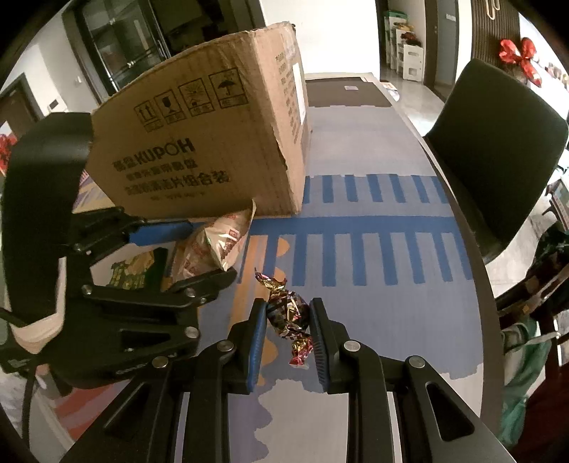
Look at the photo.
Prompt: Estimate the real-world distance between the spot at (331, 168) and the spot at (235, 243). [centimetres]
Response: 13.2 centimetres

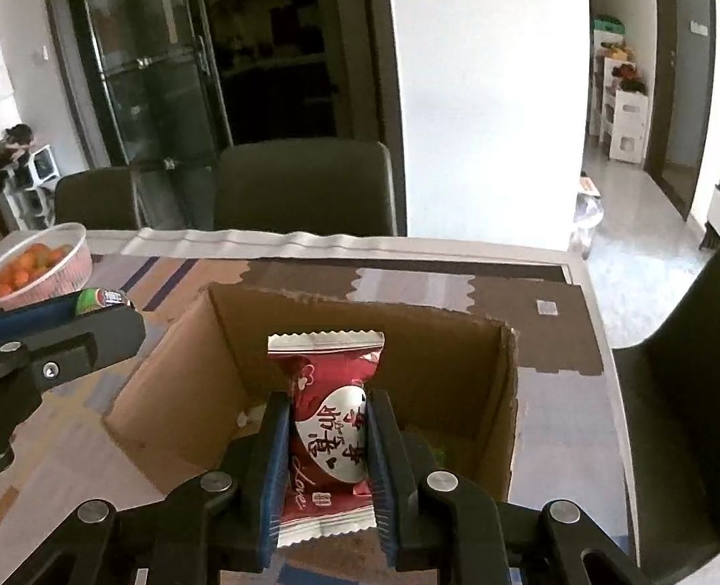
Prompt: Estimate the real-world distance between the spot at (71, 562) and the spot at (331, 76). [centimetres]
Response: 162.2 centimetres

